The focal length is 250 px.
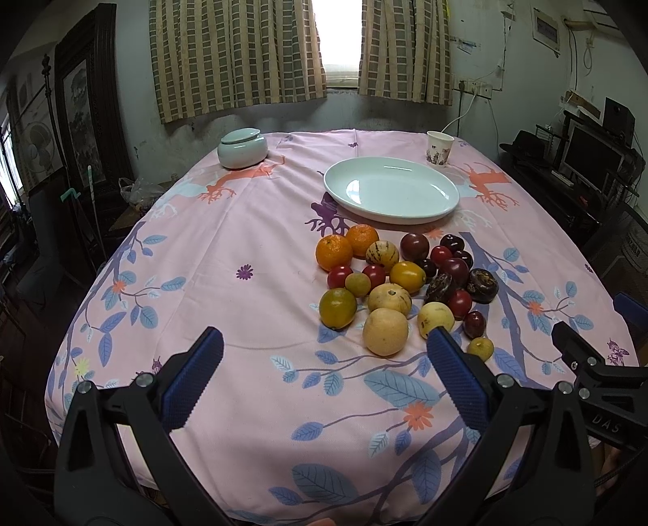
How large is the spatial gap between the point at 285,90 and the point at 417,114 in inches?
26.86

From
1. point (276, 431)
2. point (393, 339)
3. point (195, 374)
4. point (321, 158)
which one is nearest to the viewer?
point (195, 374)

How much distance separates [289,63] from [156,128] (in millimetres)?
896

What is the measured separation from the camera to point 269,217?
1.355 feet

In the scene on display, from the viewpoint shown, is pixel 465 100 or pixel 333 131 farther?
pixel 465 100

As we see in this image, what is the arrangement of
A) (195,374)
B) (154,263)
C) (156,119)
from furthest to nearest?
(156,119) → (154,263) → (195,374)

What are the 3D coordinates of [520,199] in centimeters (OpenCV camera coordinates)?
(44.3, -12.9, 42.1)

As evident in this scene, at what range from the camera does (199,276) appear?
1.030 feet

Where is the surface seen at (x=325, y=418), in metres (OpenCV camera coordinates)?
(0.001, 0.136, 0.177)

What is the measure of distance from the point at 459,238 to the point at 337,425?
0.286 meters

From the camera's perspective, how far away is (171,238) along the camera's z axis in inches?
14.83

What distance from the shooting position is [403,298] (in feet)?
0.788

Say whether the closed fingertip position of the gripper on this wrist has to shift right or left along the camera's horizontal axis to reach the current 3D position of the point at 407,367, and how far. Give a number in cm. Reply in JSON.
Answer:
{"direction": "right", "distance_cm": 7.9}

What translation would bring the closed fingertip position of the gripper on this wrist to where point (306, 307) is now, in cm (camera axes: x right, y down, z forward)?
(-1.9, 2.2, 14.2)

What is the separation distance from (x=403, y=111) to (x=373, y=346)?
49.89 inches

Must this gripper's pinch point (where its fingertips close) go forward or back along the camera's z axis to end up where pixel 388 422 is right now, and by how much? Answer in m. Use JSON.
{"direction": "forward", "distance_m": 0.037}

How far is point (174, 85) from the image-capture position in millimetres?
909

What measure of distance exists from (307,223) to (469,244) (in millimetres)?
261

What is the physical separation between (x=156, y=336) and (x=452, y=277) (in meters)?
0.359

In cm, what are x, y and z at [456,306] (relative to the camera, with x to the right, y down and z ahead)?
(14.5, 5.4, 24.1)

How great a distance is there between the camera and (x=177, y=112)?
1.013 meters

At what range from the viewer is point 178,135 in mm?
1156

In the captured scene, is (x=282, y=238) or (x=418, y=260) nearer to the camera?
(x=418, y=260)

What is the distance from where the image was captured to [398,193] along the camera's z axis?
0.448 m

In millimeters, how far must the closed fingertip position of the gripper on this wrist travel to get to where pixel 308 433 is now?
116

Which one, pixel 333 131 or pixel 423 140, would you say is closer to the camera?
pixel 423 140

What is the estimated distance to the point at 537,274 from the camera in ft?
0.917
